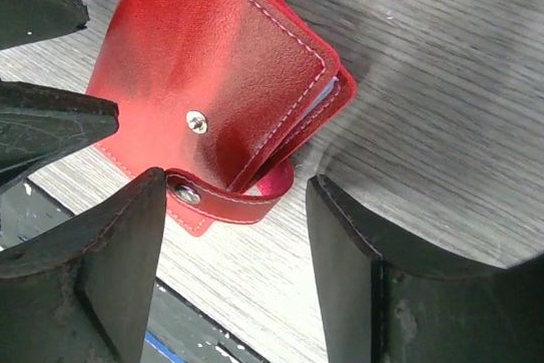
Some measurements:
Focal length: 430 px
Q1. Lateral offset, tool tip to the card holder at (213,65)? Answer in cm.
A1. Just about 0.6cm to the left.

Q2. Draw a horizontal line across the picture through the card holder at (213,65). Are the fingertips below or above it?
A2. In the picture, the fingertips are below the card holder at (213,65).

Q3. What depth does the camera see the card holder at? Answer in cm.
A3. That's 13.3cm.

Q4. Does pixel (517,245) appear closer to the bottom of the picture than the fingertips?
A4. Yes.

